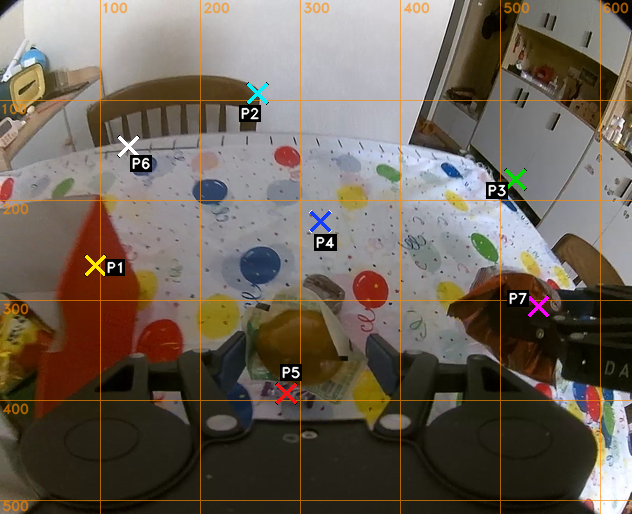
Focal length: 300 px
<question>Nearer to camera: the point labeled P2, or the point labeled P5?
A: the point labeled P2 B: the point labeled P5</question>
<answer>B</answer>
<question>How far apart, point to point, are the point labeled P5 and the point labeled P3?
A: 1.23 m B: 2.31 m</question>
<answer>B</answer>
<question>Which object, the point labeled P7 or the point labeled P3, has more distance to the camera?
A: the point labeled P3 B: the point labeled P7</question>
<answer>A</answer>
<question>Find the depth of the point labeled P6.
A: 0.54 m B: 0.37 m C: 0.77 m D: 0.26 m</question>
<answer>B</answer>
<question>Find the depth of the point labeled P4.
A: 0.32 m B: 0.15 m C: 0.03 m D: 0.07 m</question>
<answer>A</answer>
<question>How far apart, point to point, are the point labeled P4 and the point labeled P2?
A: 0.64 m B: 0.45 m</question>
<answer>B</answer>
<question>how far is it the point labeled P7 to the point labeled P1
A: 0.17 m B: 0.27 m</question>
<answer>B</answer>
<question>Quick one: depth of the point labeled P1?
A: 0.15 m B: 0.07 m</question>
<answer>A</answer>
